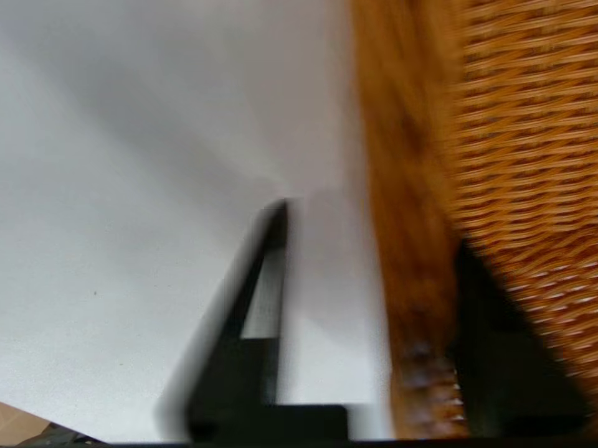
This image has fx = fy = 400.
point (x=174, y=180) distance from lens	148 mm
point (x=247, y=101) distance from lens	139 mm
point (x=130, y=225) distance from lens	154 mm
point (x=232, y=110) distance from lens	140 mm
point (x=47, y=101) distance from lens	130 mm
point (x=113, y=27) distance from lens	123 mm
